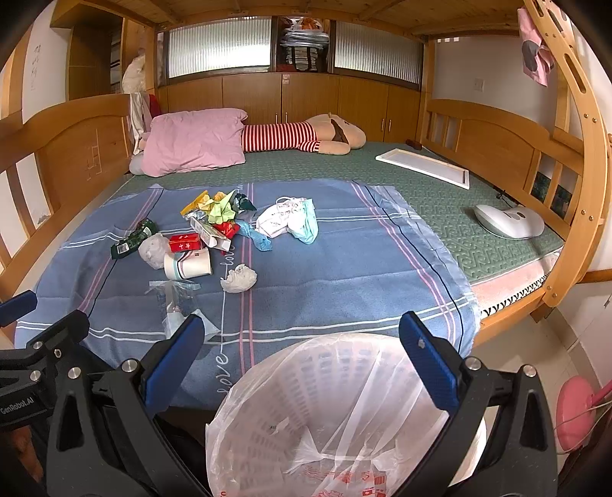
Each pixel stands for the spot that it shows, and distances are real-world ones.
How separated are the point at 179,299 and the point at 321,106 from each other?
1494 millimetres

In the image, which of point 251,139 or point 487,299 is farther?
point 251,139

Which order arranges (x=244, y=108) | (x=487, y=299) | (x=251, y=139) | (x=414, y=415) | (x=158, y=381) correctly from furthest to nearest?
(x=244, y=108) > (x=251, y=139) > (x=487, y=299) > (x=414, y=415) > (x=158, y=381)

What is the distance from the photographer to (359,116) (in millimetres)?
1439

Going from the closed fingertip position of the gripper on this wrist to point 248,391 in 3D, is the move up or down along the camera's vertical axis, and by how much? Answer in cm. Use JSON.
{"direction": "down", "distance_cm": 11.6}

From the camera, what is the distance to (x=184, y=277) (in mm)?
373

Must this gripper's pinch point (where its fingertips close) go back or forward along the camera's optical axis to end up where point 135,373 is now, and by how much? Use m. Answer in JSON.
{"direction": "back", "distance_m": 0.074}

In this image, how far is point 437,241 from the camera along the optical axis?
513 mm

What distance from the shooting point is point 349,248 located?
0.482m

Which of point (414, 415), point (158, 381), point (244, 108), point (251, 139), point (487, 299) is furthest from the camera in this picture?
point (244, 108)

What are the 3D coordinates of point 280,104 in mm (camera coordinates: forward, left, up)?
(1322, 151, 935)

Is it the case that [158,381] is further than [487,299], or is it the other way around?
[487,299]

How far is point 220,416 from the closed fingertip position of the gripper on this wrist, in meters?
0.172

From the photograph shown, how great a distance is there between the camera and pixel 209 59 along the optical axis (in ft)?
3.600

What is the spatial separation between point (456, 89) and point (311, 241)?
5.145 ft

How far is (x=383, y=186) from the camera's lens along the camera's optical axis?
2.540 ft

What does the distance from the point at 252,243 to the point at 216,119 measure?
0.879m

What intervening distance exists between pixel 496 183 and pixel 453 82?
793 millimetres

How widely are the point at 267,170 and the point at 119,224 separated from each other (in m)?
0.592

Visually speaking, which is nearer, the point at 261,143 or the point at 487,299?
the point at 487,299

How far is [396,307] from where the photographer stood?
35.8 centimetres

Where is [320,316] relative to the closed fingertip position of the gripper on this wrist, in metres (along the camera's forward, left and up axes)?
(0.215, -0.025, -0.066)

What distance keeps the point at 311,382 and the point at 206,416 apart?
0.556ft

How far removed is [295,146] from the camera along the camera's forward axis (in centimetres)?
115.8

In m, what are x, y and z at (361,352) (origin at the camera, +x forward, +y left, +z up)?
(0.265, -0.072, -0.128)

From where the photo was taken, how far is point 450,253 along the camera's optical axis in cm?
48.1

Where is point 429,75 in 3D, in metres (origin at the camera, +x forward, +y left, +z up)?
(1.209, -0.939, 1.293)
